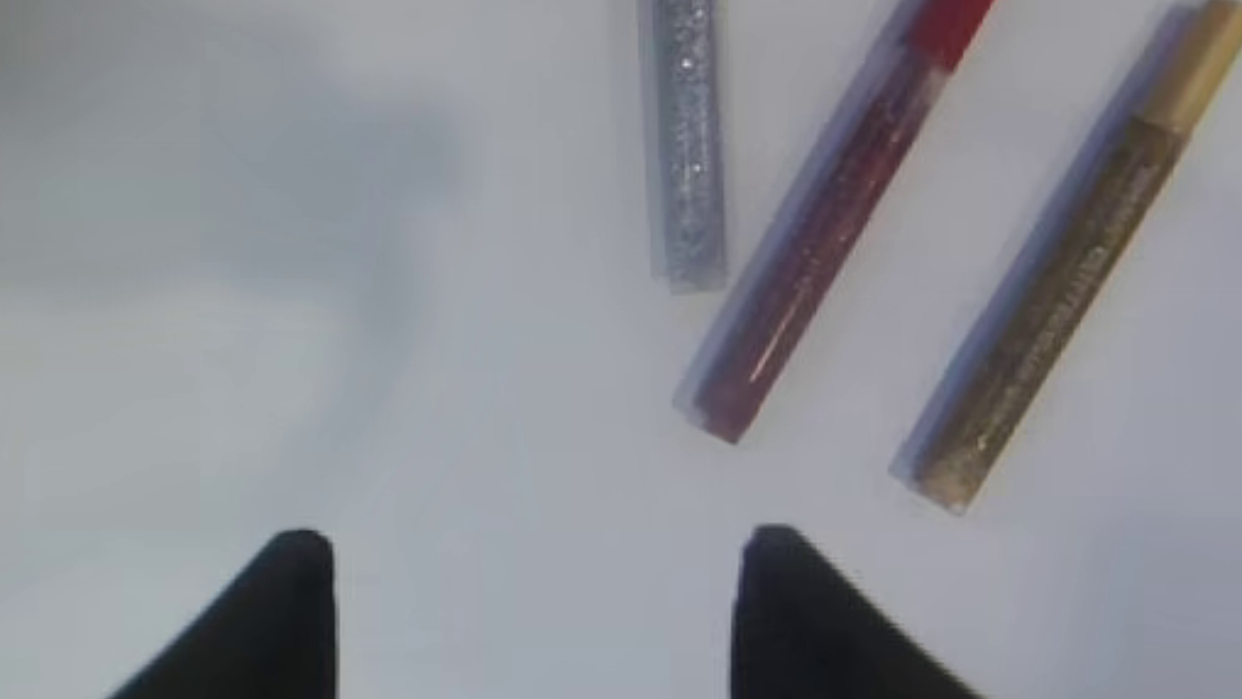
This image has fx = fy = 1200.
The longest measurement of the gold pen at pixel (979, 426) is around 13 cm.
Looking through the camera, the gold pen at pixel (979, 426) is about 28 cm away.
